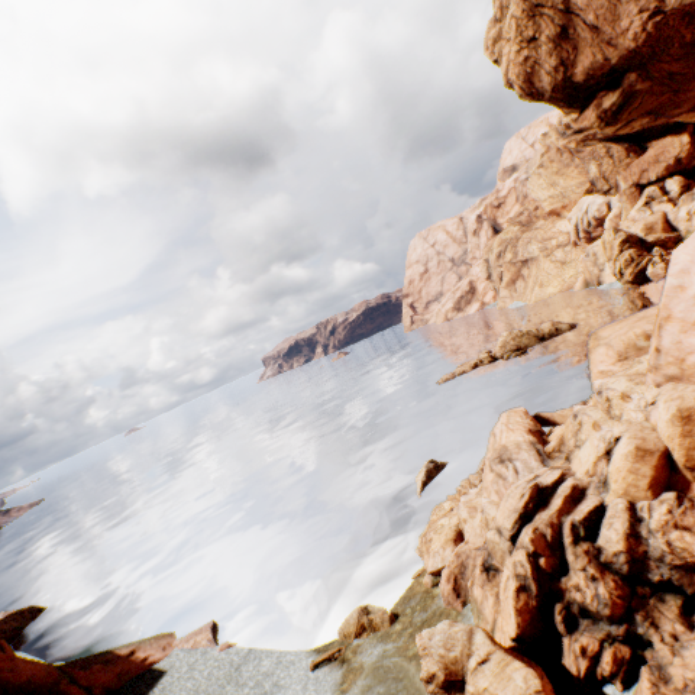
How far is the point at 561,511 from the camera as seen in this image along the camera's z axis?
43.5ft

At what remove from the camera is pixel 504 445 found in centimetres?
1745

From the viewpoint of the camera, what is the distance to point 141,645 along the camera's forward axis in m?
23.6

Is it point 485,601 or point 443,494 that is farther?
point 443,494

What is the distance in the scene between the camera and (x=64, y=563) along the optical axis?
168 ft

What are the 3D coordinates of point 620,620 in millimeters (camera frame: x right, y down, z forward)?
(7043, 7105, 11667)

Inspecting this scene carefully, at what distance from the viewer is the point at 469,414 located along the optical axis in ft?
133

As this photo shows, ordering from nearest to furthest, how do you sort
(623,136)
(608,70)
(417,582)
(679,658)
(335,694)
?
(679,658)
(335,694)
(417,582)
(608,70)
(623,136)

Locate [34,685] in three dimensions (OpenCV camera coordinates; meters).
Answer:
(-13.59, 14.70, 18.85)

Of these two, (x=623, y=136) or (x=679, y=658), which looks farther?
(x=623, y=136)

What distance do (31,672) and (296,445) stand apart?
40.5 meters

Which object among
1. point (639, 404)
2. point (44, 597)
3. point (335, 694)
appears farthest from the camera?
point (44, 597)

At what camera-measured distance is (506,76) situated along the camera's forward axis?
4214 centimetres

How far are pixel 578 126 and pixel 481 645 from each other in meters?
42.6

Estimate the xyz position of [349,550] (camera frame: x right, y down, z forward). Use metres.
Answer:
(0.10, 11.83, 25.97)

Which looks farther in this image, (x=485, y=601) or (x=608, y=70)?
(x=608, y=70)

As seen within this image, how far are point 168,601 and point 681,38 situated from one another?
163ft

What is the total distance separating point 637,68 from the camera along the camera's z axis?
34756 mm

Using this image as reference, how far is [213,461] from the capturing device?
74.2 meters

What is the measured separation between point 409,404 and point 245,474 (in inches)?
851

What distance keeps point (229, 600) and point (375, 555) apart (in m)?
9.53

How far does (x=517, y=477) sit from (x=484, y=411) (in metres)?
24.1

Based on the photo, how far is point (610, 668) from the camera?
11.1 metres
